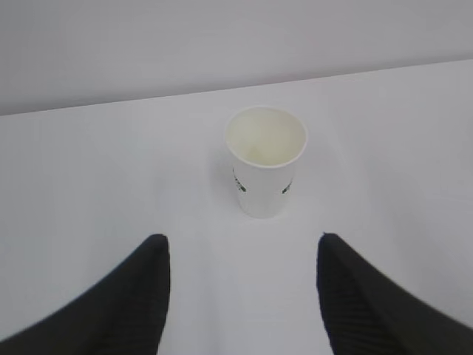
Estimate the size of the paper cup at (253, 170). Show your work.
Actual size ~ 12.5 cm
Edge pixels: (241, 208), (275, 109)
Size in the image = sqrt((275 - 241)**2 + (208 - 109)**2) = 105 px
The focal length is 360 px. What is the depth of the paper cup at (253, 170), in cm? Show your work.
Depth = focal length * actual size / size in the image = 360 * 12.5 / 105 = 42.9 cm
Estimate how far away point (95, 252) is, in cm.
41.2
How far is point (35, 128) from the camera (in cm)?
54.4
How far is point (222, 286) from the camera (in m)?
0.384
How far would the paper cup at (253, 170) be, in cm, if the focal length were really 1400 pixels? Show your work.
Depth = focal length * actual size / size in the image = 1400 * 12.5 / 105 = 166.7 cm
